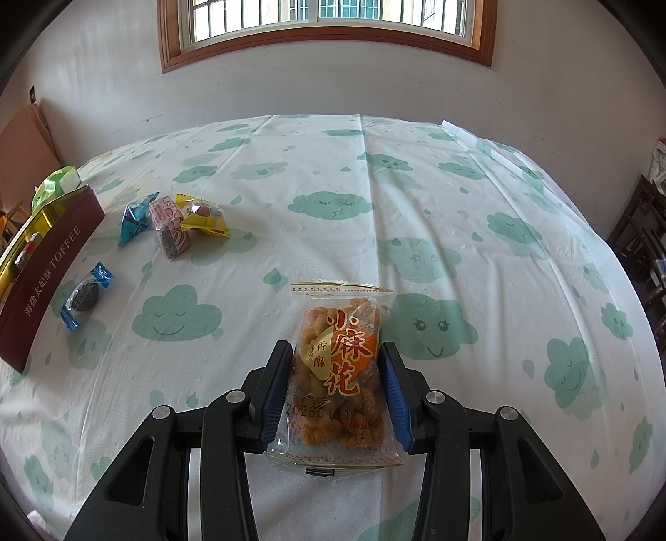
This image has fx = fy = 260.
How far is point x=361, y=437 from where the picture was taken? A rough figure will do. 9 centimeters
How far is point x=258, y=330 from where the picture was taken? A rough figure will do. 14 centimeters
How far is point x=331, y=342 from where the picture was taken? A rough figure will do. 11 centimeters
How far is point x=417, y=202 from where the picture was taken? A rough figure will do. 22 centimeters
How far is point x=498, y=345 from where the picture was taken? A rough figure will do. 13 centimeters
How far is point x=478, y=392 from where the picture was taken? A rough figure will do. 11 centimeters
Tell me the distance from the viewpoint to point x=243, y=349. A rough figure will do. 13 centimeters
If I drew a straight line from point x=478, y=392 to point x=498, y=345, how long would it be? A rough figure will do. 4 centimeters
